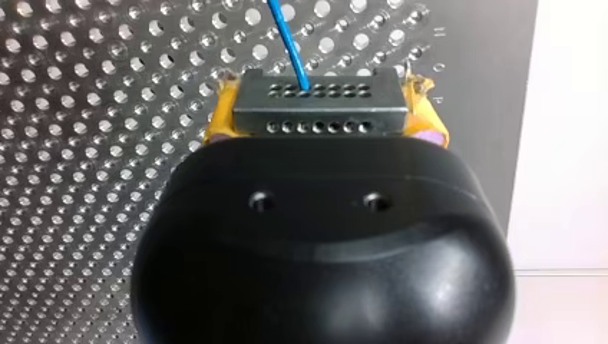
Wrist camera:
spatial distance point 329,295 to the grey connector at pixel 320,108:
7.7 centimeters.
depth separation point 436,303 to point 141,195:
25.3 centimeters.
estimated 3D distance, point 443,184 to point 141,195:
28.5 centimeters.
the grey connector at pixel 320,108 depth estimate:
14.1 centimeters.
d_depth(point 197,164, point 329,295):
2.7 centimeters.
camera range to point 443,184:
9.6 centimeters.
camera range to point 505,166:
27.9 centimeters.
